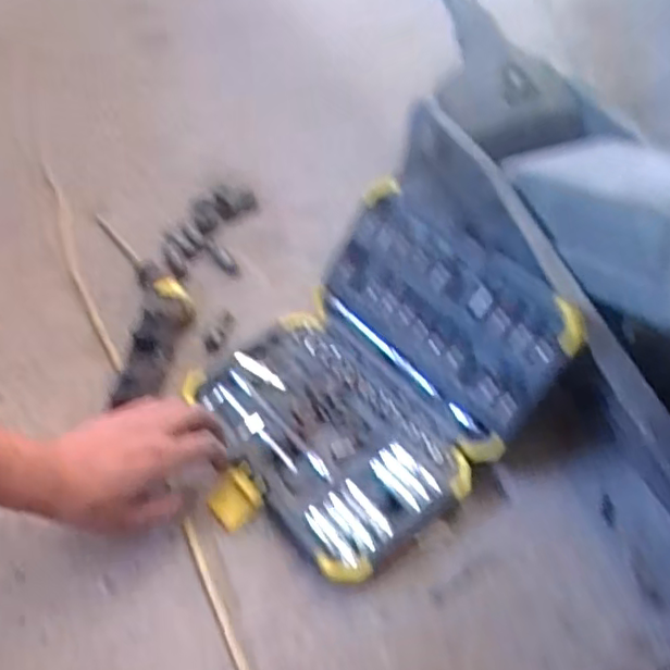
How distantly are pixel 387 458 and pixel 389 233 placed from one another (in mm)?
210

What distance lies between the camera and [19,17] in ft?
3.725

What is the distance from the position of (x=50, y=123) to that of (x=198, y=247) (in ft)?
1.771

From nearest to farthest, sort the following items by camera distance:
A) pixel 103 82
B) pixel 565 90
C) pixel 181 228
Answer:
1. pixel 565 90
2. pixel 181 228
3. pixel 103 82

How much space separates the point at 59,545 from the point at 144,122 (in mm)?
717

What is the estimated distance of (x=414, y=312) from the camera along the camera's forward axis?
644mm

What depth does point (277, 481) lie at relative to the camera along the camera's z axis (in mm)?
594

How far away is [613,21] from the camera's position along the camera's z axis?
1307 millimetres

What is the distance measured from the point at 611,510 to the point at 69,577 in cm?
45.0

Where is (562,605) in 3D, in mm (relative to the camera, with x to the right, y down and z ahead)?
(173, 206, 533)

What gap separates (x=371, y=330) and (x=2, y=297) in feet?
1.417

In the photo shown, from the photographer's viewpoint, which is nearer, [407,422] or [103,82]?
[407,422]

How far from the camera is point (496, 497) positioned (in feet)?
1.928

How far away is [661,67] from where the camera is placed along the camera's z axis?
1327 millimetres

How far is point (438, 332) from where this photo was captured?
0.628m

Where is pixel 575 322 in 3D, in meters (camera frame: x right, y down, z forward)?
(0.186, -0.010, 0.540)

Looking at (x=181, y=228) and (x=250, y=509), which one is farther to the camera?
(x=181, y=228)

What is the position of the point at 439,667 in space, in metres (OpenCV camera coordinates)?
(0.076, 0.240, 0.507)

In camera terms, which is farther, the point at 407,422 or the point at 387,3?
the point at 387,3

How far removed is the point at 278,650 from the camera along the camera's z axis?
0.516 metres

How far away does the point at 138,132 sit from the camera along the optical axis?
43.12 inches

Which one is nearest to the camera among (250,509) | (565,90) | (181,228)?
(250,509)

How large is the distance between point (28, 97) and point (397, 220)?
83.2cm
